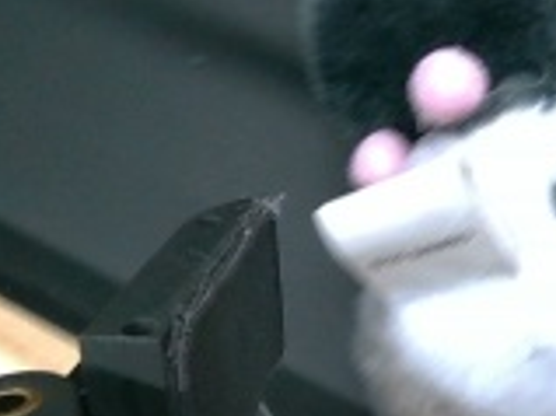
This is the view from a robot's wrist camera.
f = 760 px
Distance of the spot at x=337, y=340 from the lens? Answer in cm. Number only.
14.4

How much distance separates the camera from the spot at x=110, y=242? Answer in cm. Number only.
16.4

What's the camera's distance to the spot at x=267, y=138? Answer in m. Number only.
0.161

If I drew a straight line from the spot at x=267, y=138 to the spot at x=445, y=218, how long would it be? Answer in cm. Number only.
6.9

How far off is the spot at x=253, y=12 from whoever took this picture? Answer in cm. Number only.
17.1

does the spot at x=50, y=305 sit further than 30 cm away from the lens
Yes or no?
No.

